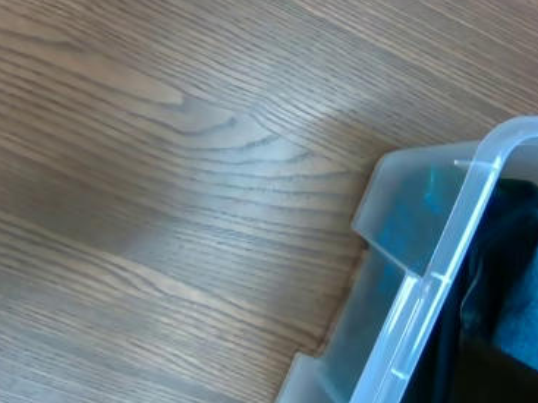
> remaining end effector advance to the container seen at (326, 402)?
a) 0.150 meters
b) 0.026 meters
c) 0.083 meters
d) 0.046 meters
a
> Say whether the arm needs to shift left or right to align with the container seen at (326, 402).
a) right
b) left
a
